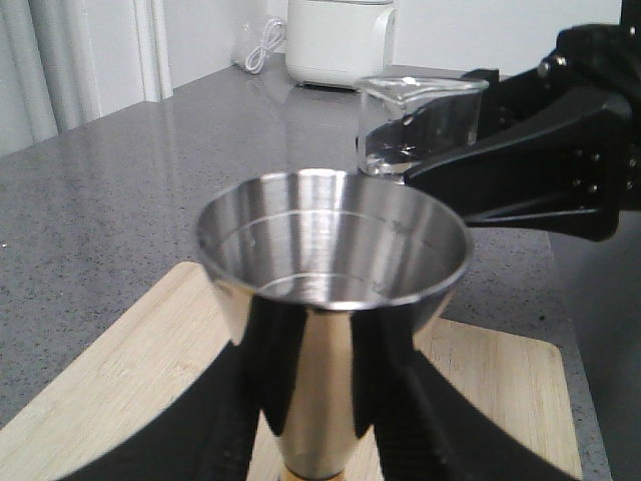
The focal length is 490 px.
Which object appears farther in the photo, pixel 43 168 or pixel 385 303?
pixel 43 168

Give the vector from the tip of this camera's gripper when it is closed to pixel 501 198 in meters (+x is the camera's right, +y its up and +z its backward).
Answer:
(0.063, 0.040, -0.055)

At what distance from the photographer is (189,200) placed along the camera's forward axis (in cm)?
51.9

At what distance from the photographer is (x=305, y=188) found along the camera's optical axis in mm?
101

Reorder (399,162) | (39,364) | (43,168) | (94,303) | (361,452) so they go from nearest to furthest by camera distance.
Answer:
(399,162)
(361,452)
(39,364)
(94,303)
(43,168)

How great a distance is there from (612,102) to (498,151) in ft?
0.122

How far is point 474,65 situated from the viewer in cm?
122.7

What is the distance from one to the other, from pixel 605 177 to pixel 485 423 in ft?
0.414

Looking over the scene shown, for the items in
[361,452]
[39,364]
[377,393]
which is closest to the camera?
[377,393]

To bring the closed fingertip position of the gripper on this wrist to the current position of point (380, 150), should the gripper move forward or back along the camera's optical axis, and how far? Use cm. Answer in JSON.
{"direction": "forward", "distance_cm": 5.1}

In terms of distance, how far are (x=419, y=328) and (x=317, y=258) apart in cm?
3.8

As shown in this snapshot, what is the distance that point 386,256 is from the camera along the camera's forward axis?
0.101m

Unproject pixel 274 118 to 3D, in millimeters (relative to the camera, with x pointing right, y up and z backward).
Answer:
(-74, 163, -794)

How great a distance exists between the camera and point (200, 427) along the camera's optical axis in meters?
0.072

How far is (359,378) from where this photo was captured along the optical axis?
0.076m

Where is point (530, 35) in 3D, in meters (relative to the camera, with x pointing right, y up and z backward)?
(0.492, 0.434, -1.171)

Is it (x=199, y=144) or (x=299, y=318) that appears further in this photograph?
(x=199, y=144)

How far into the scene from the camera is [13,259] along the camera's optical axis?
40.6 centimetres

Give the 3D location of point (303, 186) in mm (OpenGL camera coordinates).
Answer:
(-4, 7, -101)

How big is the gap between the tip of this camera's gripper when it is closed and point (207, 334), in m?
0.211

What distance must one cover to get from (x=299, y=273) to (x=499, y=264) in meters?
0.371

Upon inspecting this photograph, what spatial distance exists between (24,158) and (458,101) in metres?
0.585

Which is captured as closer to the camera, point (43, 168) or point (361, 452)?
point (361, 452)

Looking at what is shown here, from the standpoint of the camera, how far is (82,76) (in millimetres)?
712

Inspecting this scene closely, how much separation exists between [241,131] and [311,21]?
329mm

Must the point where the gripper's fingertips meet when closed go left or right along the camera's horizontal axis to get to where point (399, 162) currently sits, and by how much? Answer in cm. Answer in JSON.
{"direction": "right", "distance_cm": 2.7}

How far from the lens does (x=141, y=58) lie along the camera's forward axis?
31.95 inches
